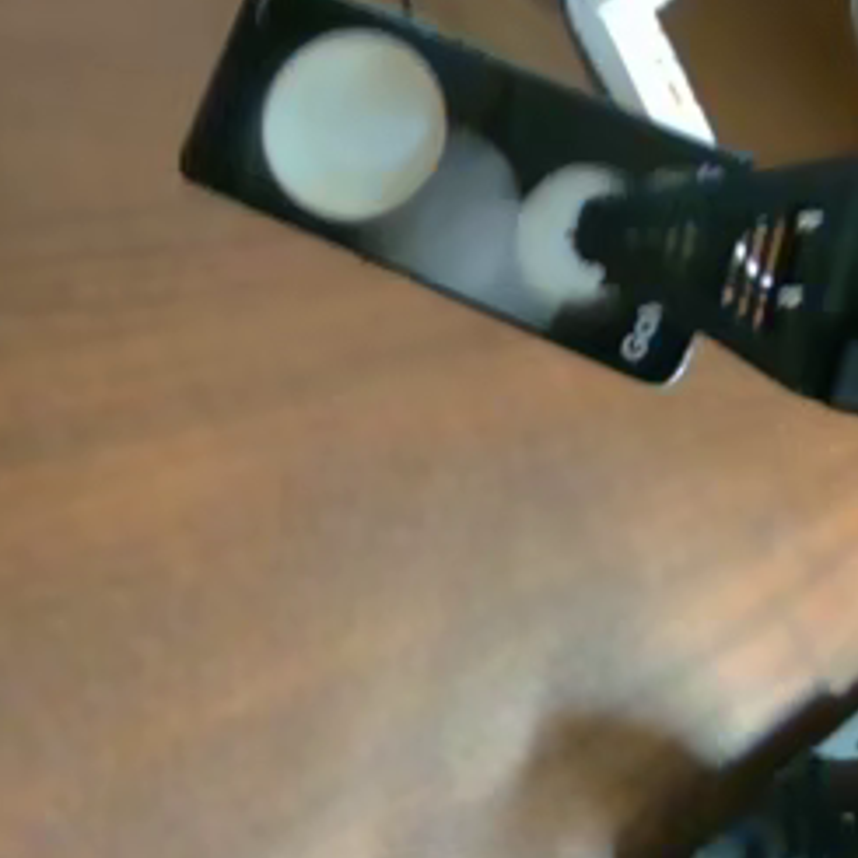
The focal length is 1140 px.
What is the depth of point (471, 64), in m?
0.345
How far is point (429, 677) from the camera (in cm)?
51.0
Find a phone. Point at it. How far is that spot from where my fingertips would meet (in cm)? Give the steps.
Where the fingertips would meet: at (486, 759), depth ≈ 9.5 cm
Phone: at (379, 138), depth ≈ 34.7 cm
Ahead = object depth − fingertip depth = 34.7 − 9.5 = 25.2 cm
Right of the fingertips ≈ -3.5 cm
Down from the fingertips ≈ -10.0 cm
Straight-line distance = √(ahead² + right² + down²) = √(25.2² + (-3.5)² + (-10.0)²) = 27.3 cm
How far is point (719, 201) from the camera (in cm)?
31.4
